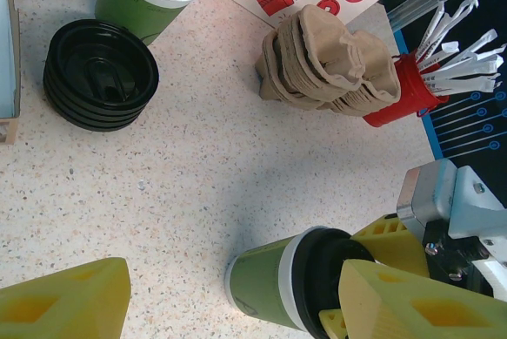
If the gripper swept sideways toward the lid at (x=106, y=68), which of its sides, left or right, would the gripper reach last, as seen from the camera?
left
With pixel x growing to the right, is the gripper's x-coordinate smaller or larger than the lid's in the camera image?
larger
